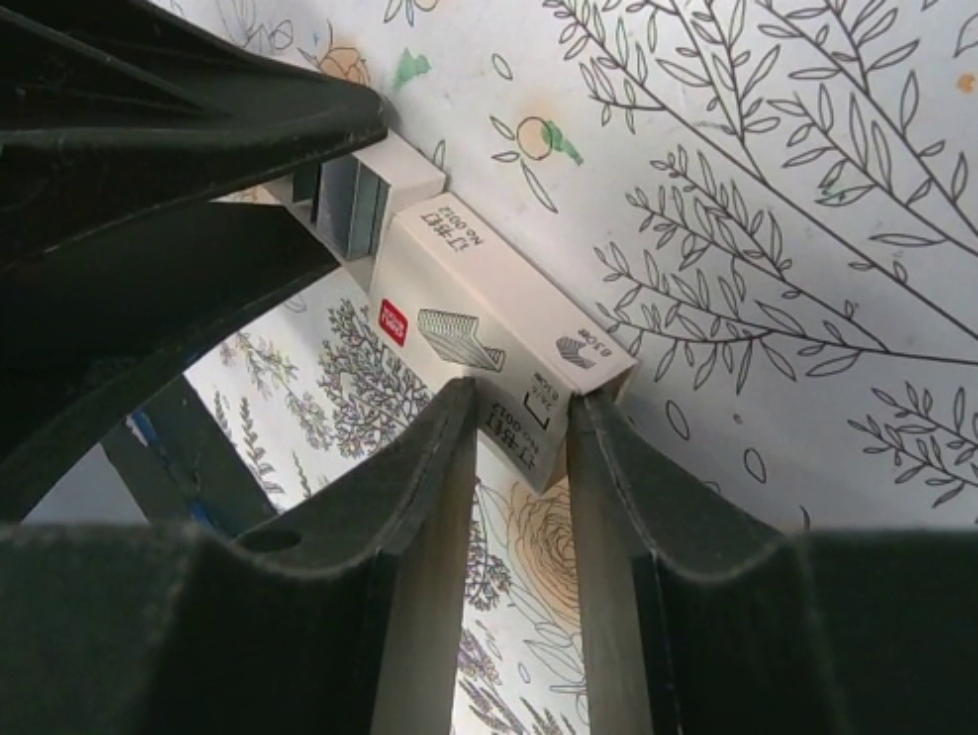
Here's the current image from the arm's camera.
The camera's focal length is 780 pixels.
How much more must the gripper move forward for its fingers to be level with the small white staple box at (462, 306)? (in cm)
1.1 centimeters.

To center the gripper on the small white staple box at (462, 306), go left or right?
Left.

